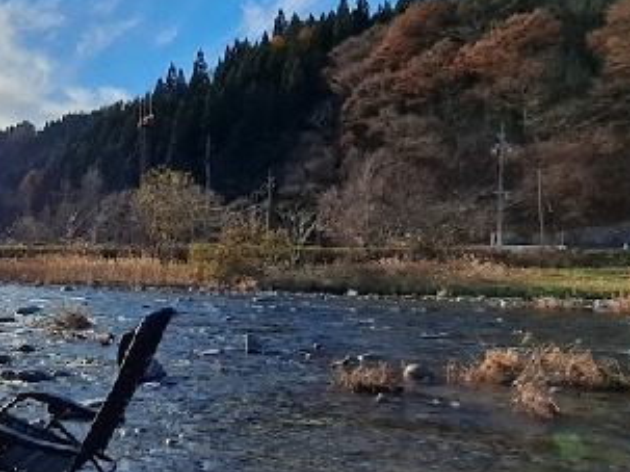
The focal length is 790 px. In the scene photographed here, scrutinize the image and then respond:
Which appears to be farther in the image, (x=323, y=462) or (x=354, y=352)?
(x=354, y=352)

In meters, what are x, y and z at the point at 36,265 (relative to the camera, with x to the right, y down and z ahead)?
(-14.66, 1.56, 39.95)

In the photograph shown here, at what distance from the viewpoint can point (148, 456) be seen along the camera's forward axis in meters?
7.95

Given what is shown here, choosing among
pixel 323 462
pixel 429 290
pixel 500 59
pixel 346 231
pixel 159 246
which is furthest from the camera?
pixel 500 59

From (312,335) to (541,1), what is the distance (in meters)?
74.7

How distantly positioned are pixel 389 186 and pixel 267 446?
170ft

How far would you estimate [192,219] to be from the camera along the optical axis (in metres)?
48.0

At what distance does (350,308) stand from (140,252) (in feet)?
67.2

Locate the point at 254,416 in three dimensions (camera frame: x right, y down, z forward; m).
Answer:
(-0.81, 2.33, 10.31)

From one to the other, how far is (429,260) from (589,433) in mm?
30386

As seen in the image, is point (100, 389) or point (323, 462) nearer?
point (323, 462)

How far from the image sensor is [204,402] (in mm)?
11150

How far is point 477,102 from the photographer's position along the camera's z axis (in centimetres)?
7995

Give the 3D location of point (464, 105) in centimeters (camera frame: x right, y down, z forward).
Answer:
(1332, -1234, 8014)

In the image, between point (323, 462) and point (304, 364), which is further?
point (304, 364)

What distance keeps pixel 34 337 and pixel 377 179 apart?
4357 centimetres

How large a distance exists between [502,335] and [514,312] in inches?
240

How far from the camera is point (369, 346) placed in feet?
58.9

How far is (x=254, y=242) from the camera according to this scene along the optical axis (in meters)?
36.2

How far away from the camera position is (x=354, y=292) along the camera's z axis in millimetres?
34014

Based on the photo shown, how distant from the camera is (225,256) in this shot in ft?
114

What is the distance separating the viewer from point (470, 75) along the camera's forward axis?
82.4 metres

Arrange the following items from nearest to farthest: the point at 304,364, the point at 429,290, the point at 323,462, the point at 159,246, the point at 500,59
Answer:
the point at 323,462, the point at 304,364, the point at 429,290, the point at 159,246, the point at 500,59
